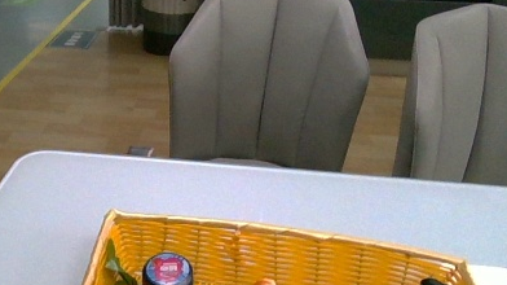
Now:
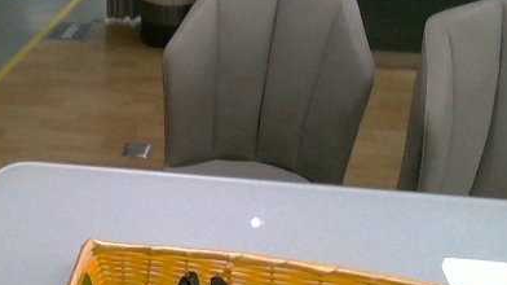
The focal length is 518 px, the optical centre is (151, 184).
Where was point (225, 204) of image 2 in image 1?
[231, 188]
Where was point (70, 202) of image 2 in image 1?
[87, 186]
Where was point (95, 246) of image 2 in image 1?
[116, 216]
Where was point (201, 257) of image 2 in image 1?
[212, 226]
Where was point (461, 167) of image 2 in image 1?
[450, 161]
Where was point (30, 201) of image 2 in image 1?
[50, 185]
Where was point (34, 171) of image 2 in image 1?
[52, 159]
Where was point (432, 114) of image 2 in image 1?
[422, 110]
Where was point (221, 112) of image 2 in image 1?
[225, 109]
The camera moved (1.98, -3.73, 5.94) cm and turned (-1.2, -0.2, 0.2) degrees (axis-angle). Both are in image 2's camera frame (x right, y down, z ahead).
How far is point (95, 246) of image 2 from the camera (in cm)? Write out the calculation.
In image 1: (116, 216)
Lens distortion: small
Corrected for the turn = (116, 216) rotated by (1.2, 0.2, -0.2) degrees = (118, 205)
Disparity in y = 205 - 246 = -41 px
Pixels from centre = 205 - 184 = 21 px
Depth = (focal length * move down - pixels from centre * move ahead) / disparity = (518 * (-3.73) - 21 * 5.94) / (-41) = (-1932.14 - 124.74) / (-41) = -2056.88 / (-41) = 50.2 cm
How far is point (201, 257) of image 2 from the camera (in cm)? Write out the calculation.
In image 1: (212, 226)
Lens distortion: small
Corrected for the turn = (212, 226) rotated by (1.2, 0.2, -0.2) degrees = (214, 215)
Disparity in y = 215 - 257 = -42 px
Pixels from centre = 215 - 184 = 31 px
Depth = (focal length * move down - pixels from centre * move ahead) / disparity = (518 * (-3.73) - 31 * 5.94) / (-42) = (-1932.14 - 184.14) / (-42) = -2116.28 / (-42) = 50.4 cm
